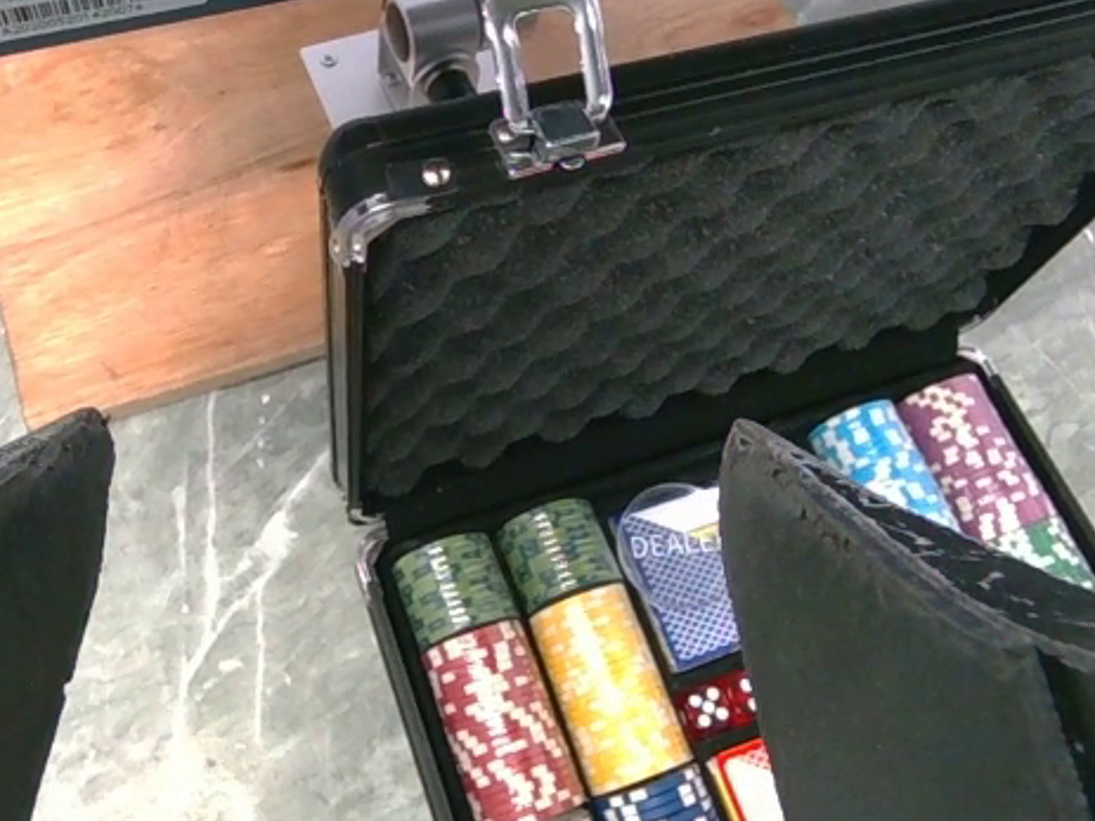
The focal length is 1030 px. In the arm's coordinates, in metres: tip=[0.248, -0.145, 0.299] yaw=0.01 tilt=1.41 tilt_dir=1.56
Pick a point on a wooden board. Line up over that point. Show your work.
Wooden board: pixel (143, 133)
Spot straight below the gripper: (351, 721)
Error right in the picture ≈ -0.117 m
Error up in the picture ≈ 0.264 m
Picture right, in the arm's axes = (cos(yaw), sin(yaw)) = (cos(0.01), sin(0.01)) = (1.000, 0.010)
Picture up, in the arm's axes = (-sin(yaw), cos(yaw)) = (-0.010, 1.000)
Move = error right * picture right + error up * picture up = -0.117 * (1.000, 0.010) + 0.264 * (-0.010, 1.000) = (-0.120, 0.263) m
Target = tip + move = (0.248, -0.145) + (-0.120, 0.263) = (0.128, 0.118) m
Length of the move = sqrt((-0.120)^2 + 0.263^2) = 0.289 m
Lined up before the move (within 0.02 m)? 0.289 >= 0.02, so no
